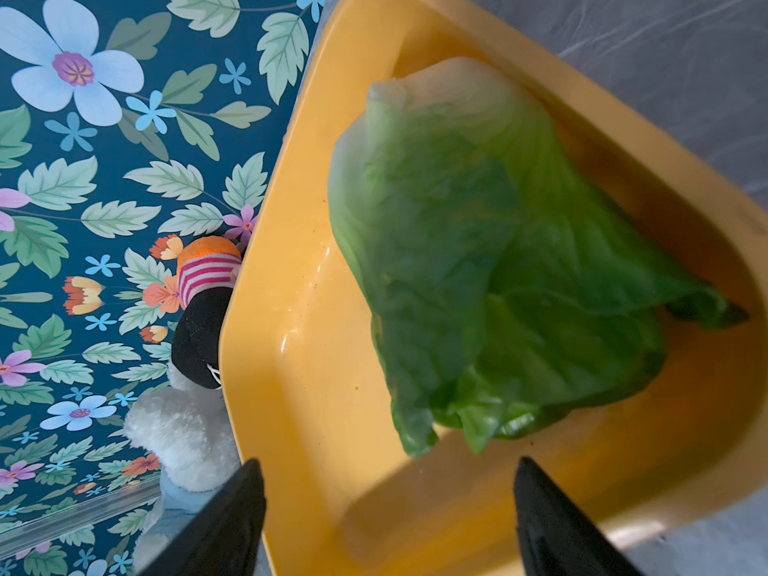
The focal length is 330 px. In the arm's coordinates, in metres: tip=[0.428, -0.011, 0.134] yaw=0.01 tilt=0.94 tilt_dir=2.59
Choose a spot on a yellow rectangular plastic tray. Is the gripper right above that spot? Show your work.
Yellow rectangular plastic tray: pixel (378, 520)
Spot straight below the gripper: (552, 391)
Gap right in the image ≈ -0.136 m
Gap up in the image ≈ -0.135 m
Image right, in the arm's axes = (cos(yaw), sin(yaw)) = (cos(0.01), sin(0.01)) = (1.000, 0.010)
Image up, in the arm's axes = (-sin(yaw), cos(yaw)) = (-0.010, 1.000)
Move = gap right × image right + gap up × image up = -0.136 × (1.000, 0.010) + (-0.135) × (-0.010, 1.000) = (-0.135, -0.136) m
Goal = tip + move = (0.428, -0.011) + (-0.135, -0.136) = (0.293, -0.147) m
Length of the move = √((-0.135)² + (-0.136)²) = 0.192 m
Lined up (within 0.02 m)? 0.192 ≥ 0.02, so no
